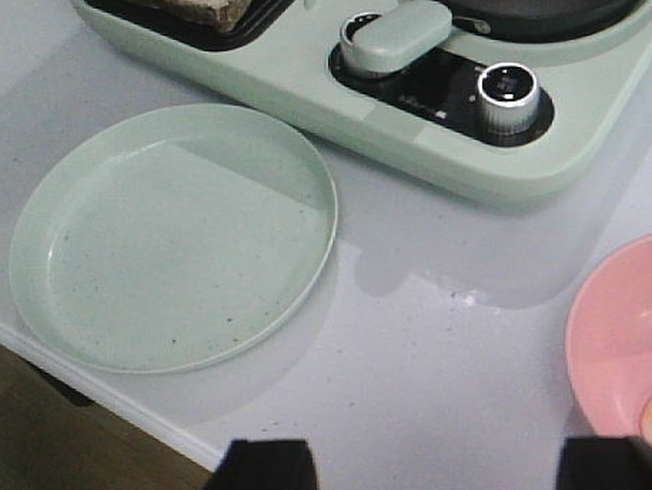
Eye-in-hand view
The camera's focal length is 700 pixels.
what sideways direction should the plate at <176, 237> move in to be centred in the image horizontally?
Right.
Given a maximum jaw aperture of 10 cm, is the plate at <176, 237> too wide to be grasped between the jaws?
Yes.
